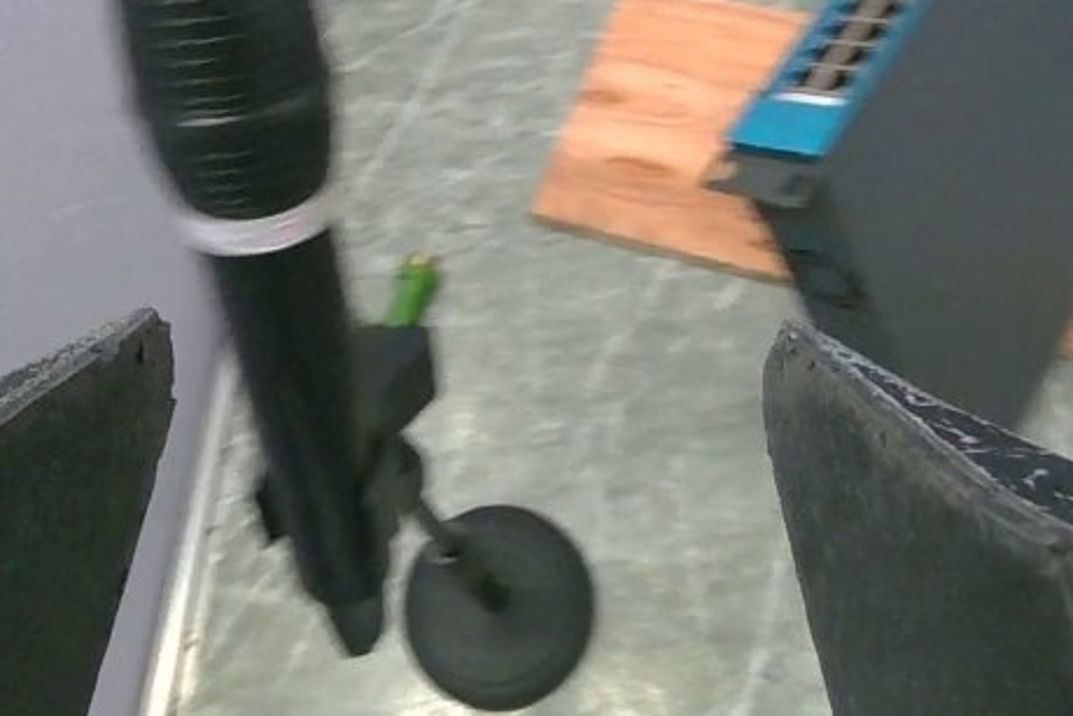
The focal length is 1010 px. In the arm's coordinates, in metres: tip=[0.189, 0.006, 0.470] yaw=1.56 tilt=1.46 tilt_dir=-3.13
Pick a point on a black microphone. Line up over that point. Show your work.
Black microphone: pixel (227, 59)
Spot straight below the gripper: (599, 707)
Error right in the picture ≈ -0.052 m
Error up in the picture ≈ 0.064 m
Picture right, in the arm's axes = (cos(yaw), sin(yaw)) = (cos(1.56), sin(1.56)) = (0.011, 1.000)
Picture up, in the arm's axes = (-sin(yaw), cos(yaw)) = (-1.000, 0.011)
Move = error right * picture right + error up * picture up = -0.052 * (0.011, 1.000) + 0.064 * (-1.000, 0.011) = (-0.065, -0.051) m
New position = tip + move = (0.189, 0.006) + (-0.065, -0.051) = (0.124, -0.045) m
Distance to move = sqrt((-0.065)^2 + (-0.051)^2) = 0.083 m
Lined up before the move (within 0.02 m)? 0.083 >= 0.02, so no
